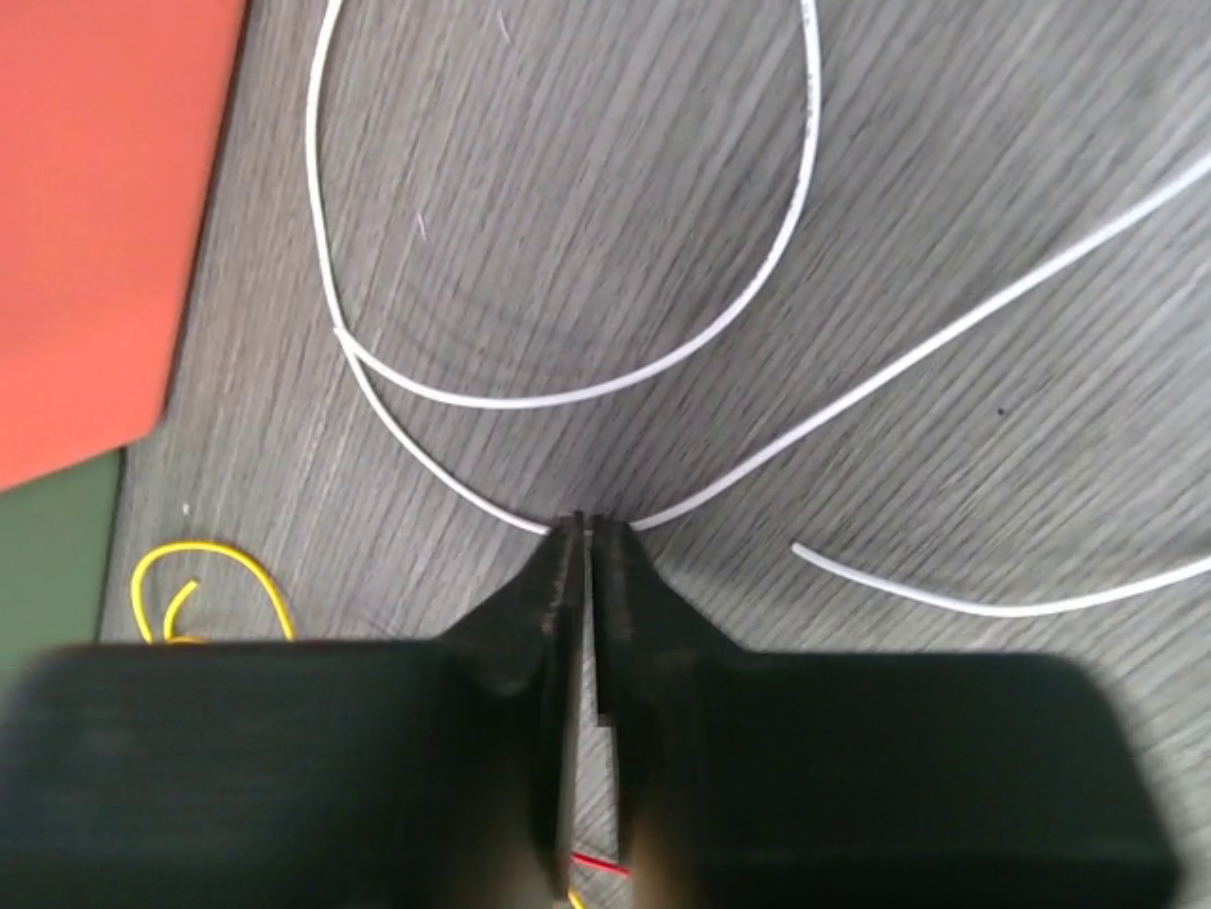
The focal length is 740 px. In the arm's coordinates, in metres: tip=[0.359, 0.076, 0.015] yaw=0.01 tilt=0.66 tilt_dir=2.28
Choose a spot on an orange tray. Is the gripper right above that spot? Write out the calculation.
Orange tray: pixel (110, 84)
Where the gripper would land: (603, 534)
Offset right in the image ~ -0.081 m
Offset up in the image ~ 0.084 m
Image right, in the arm's axes = (cos(yaw), sin(yaw)) = (cos(0.01), sin(0.01)) = (1.000, 0.010)
Image up, in the arm's axes = (-sin(yaw), cos(yaw)) = (-0.010, 1.000)
Move = offset right * image right + offset up * image up = -0.081 * (1.000, 0.010) + 0.084 * (-0.010, 1.000) = (-0.082, 0.083) m
Target = tip + move = (0.359, 0.076) + (-0.082, 0.083) = (0.277, 0.159) m
Length of the move = sqrt((-0.082)**2 + 0.083**2) = 0.117 m
Lined up (within 0.02 m)? 0.117 >= 0.02, so no
